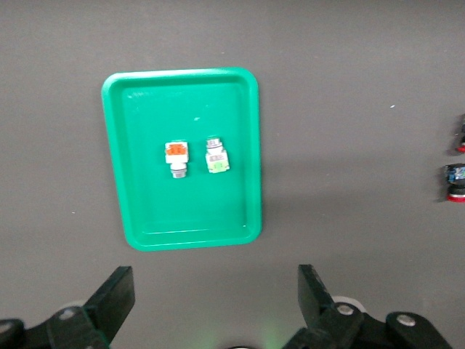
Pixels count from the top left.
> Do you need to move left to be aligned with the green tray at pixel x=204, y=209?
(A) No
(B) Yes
(B)
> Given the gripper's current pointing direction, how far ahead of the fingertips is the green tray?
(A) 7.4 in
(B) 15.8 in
(B)
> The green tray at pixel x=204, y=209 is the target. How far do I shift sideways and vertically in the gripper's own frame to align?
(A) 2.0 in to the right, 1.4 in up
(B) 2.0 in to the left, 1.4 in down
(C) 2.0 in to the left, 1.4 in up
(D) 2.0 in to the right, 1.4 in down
(B)
